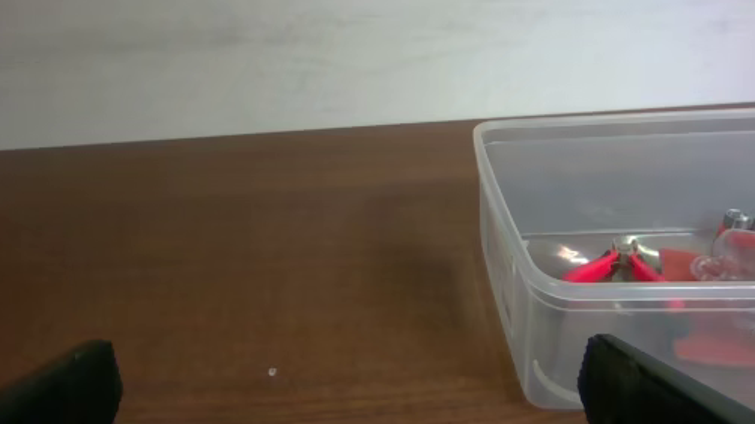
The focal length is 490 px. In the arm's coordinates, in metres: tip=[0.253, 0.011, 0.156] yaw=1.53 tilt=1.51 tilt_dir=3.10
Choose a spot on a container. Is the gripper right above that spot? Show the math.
Container: at (594, 181)
Spot straight below the gripper: below the picture
Gap right in the picture ≈ 0.177 m
Gap up in the picture ≈ 0.261 m
Picture right, in the arm's axes = (cos(yaw), sin(yaw)) = (cos(1.53), sin(1.53)) = (0.041, 0.999)
Picture up, in the arm's axes = (-sin(yaw), cos(yaw)) = (-0.999, 0.041)
Move = gap right · picture right + gap up · picture up = 0.177 · (0.041, 0.999) + 0.261 · (-0.999, 0.041) = (-0.253, 0.188) m
Goal = tip + move = (0.253, 0.011) + (-0.253, 0.188) = (0.000, 0.199) m
Distance to move = √((-0.253)² + 0.188²) = 0.315 m
Lined up (within 0.02 m)? 0.315 ≥ 0.02, so no
